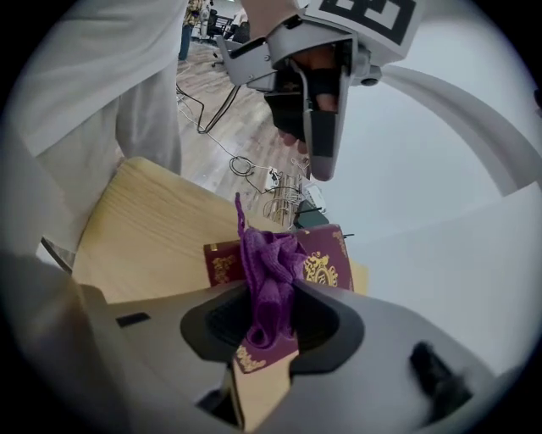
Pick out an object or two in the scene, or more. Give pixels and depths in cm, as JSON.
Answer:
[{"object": "book", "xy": [329, 262], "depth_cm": 18.9}, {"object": "cloth", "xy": [267, 269], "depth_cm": 9.9}]

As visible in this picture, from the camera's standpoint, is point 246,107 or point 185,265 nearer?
point 185,265

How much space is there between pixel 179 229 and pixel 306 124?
189mm

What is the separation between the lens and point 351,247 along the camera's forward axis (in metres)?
0.545

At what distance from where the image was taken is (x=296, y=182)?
909 mm

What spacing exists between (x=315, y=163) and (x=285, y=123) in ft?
0.201

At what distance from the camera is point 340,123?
83 millimetres

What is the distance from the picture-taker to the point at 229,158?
3.456 ft

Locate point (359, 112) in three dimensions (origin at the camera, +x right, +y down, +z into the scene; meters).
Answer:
(0.937, -1.134, 1.003)

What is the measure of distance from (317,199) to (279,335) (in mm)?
844

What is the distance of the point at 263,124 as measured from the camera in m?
1.428

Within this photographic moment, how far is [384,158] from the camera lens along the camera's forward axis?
2.030 ft

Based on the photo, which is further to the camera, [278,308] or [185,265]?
[185,265]

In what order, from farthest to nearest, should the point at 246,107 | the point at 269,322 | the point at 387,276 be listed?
the point at 246,107, the point at 387,276, the point at 269,322

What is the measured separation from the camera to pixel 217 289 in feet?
0.258

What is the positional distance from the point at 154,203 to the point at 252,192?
954 mm

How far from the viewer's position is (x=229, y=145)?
109.6 cm

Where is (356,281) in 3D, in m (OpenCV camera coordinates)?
(0.221, 0.174, 0.286)
